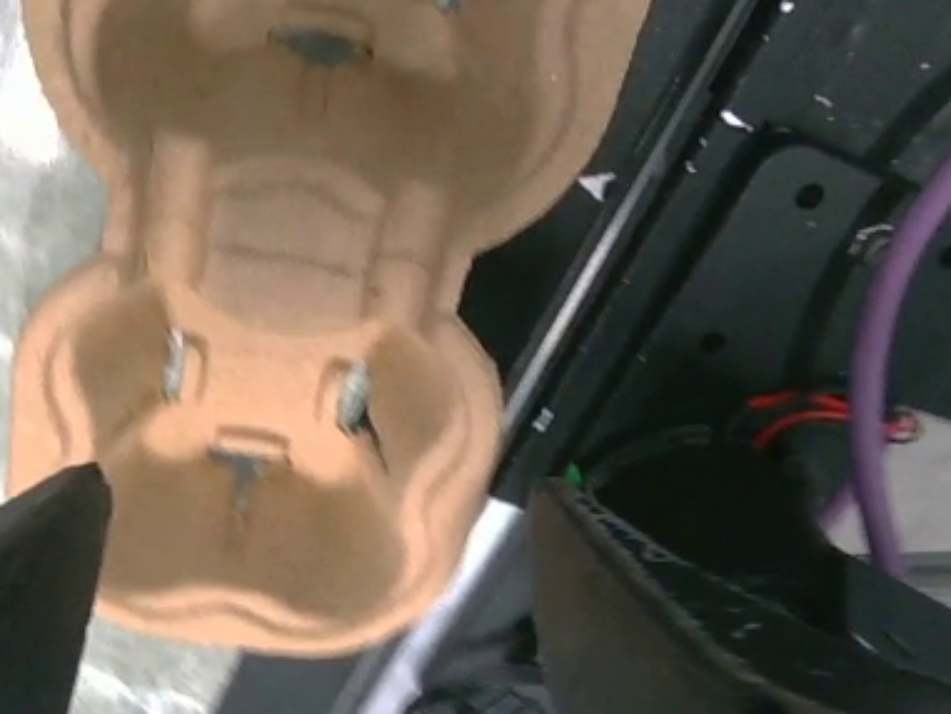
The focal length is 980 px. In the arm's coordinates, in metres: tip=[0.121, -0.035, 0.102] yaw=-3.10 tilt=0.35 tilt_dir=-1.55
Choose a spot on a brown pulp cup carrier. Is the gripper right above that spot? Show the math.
Brown pulp cup carrier: at (333, 16)
Where the gripper would land: (325, 328)
Error right in the image ~ 0.001 m
Error up in the image ~ 0.054 m
Image right, in the arm's axes = (cos(yaw), sin(yaw)) = (cos(-3.10), sin(-3.10)) = (-0.999, -0.042)
Image up, in the arm's axes = (-sin(yaw), cos(yaw)) = (0.042, -0.999)
Move = error right * image right + error up * image up = 0.001 * (-0.999, -0.042) + 0.054 * (0.042, -0.999) = (0.001, -0.054) m
Target = tip + move = (0.121, -0.035) + (0.001, -0.054) = (0.122, -0.089) m
Distance to move = sqrt(0.001**2 + (-0.054)**2) = 0.054 m
Lined up (within 0.02 m)? 0.054 >= 0.02, so no
